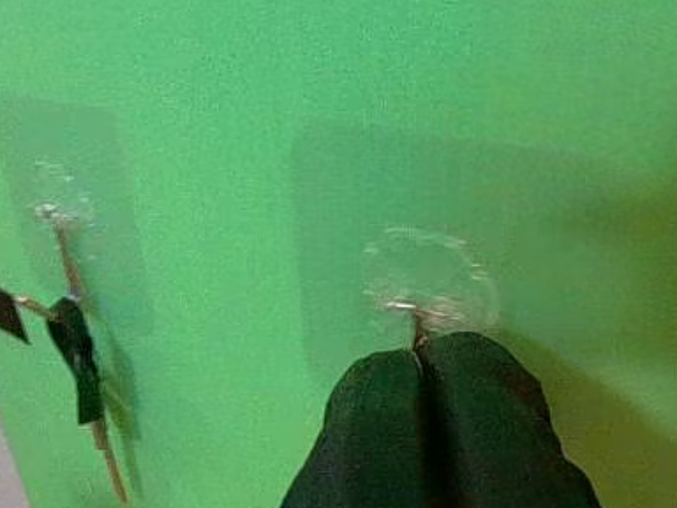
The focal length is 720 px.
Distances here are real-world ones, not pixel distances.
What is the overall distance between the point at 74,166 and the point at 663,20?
12.8 centimetres

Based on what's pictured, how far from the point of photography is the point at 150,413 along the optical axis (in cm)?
18.4

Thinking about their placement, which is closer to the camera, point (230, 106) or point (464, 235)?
point (464, 235)

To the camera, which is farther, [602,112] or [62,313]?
[62,313]

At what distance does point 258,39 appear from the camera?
0.112 metres

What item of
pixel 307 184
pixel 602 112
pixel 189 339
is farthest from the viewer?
pixel 189 339

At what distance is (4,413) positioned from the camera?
0.268 metres

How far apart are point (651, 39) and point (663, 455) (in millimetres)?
52

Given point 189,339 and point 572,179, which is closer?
point 572,179

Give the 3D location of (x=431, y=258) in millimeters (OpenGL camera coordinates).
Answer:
(13, -1, -104)

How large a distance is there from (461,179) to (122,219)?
0.089 metres

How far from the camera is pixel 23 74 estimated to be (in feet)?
0.533

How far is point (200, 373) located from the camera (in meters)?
0.160

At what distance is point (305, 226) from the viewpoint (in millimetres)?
119

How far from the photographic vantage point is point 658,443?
0.090m

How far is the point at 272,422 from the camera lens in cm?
14.8

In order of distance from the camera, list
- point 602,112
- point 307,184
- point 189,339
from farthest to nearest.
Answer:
point 189,339 → point 307,184 → point 602,112

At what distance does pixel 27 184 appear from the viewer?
181 mm

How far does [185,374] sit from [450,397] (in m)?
0.093

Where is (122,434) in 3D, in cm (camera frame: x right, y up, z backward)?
(-6.2, -5.2, -20.2)

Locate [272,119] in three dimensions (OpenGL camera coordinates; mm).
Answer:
(-11, 21, -116)

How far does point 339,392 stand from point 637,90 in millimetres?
50

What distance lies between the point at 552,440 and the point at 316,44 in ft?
0.207
